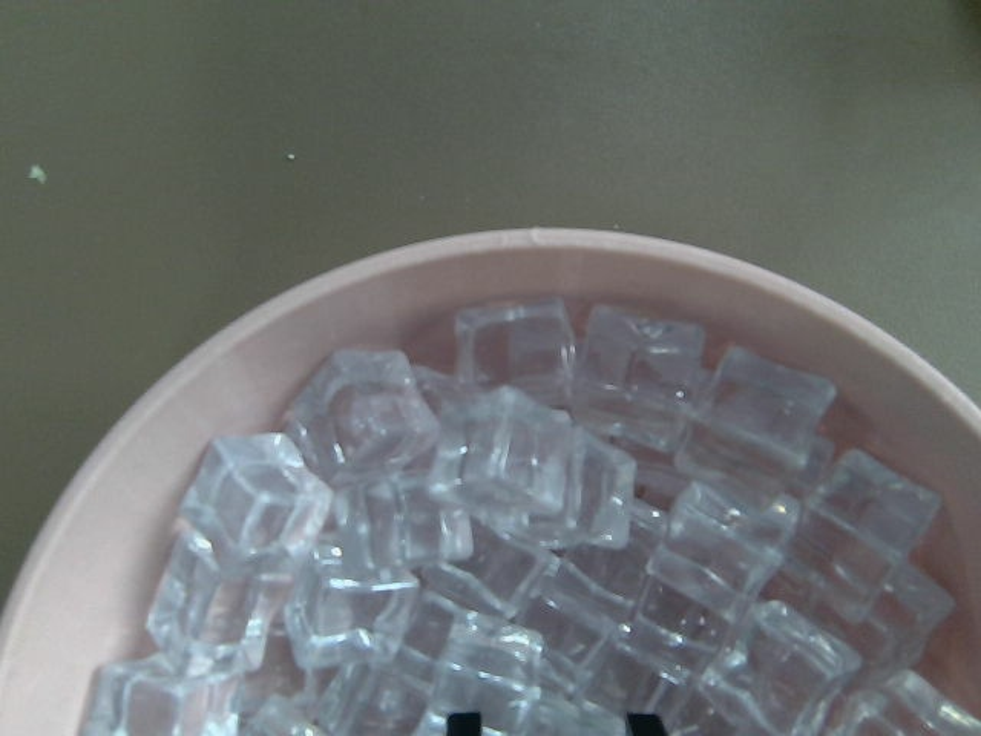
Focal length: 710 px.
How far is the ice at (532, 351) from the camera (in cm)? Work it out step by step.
Real size ≈ 2.5 cm
Edges: (457, 351), (574, 351)
Apparent size = 574 - 457 = 117 px
Distance = focal length * real size / apparent size = 710 * 2.5 / 117 = 15.2 cm
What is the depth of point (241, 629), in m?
0.155
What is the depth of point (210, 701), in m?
0.149
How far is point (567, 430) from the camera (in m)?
0.150
